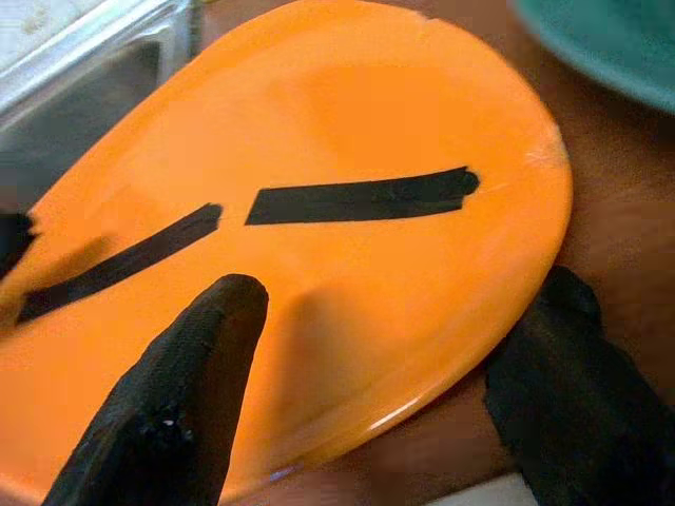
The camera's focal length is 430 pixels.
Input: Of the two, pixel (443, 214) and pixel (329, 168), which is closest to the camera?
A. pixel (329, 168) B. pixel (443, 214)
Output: B. pixel (443, 214)
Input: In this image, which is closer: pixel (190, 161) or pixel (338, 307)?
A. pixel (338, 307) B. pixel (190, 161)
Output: A. pixel (338, 307)
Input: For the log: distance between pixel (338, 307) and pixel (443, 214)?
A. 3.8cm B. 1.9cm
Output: A. 3.8cm
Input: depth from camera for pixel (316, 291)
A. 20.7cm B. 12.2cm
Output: B. 12.2cm
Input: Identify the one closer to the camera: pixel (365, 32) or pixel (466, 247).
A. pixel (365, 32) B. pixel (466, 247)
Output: B. pixel (466, 247)
